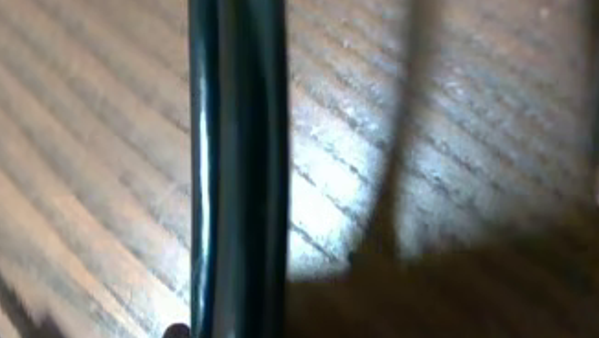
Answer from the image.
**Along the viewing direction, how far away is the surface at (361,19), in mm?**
85 millimeters.

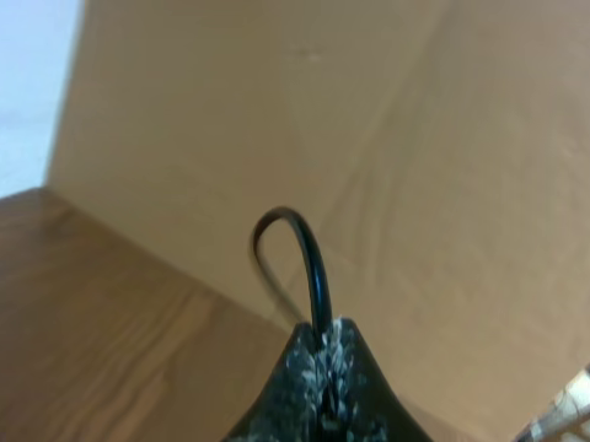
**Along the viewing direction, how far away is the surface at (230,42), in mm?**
494 millimeters.

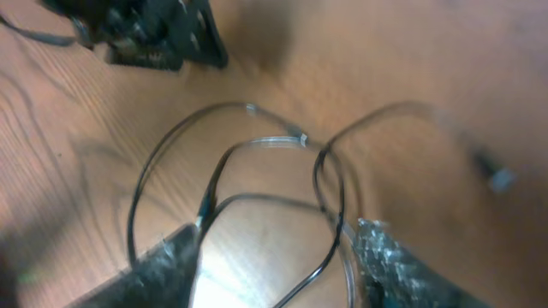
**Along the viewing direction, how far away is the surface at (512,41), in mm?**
317 millimeters.

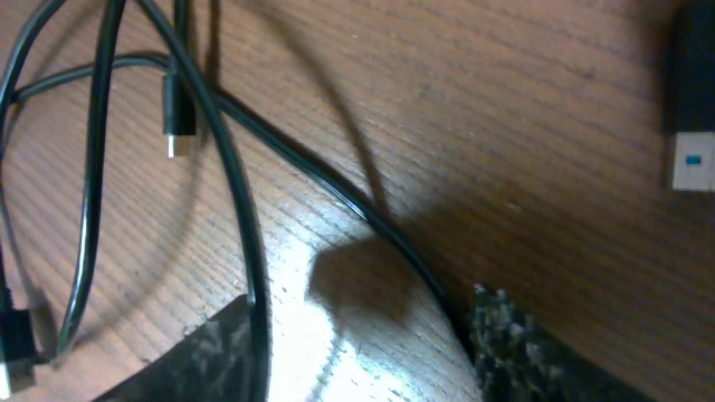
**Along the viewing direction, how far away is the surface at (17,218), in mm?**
160 millimeters.

